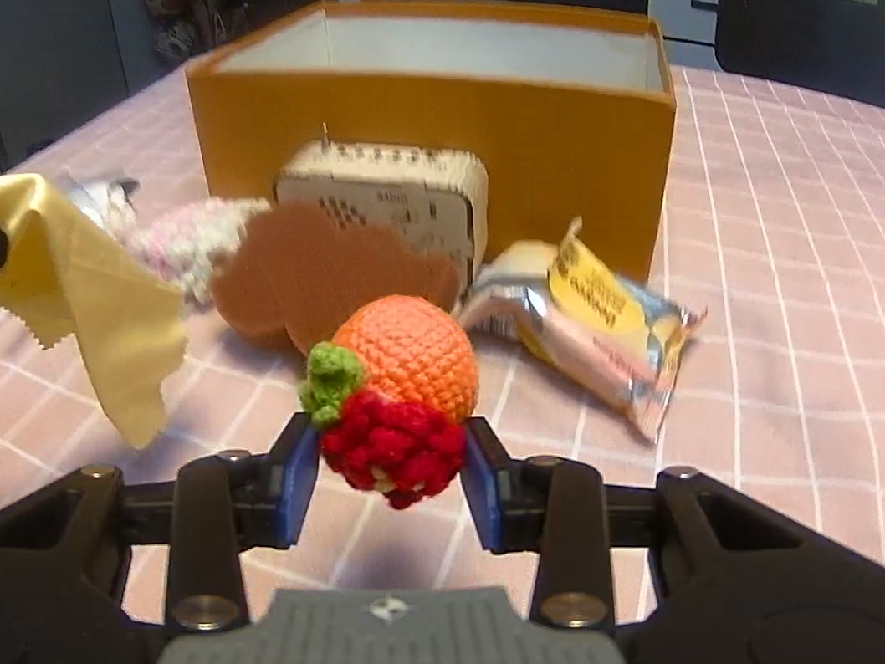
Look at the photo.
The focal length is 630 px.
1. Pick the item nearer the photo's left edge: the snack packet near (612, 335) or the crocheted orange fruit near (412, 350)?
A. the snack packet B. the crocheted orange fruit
B
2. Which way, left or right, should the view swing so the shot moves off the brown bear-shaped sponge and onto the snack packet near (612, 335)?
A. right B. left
A
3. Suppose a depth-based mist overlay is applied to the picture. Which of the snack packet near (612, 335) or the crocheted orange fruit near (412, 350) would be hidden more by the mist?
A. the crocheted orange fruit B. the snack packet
B
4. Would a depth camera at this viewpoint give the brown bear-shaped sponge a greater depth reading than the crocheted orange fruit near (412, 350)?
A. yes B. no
A
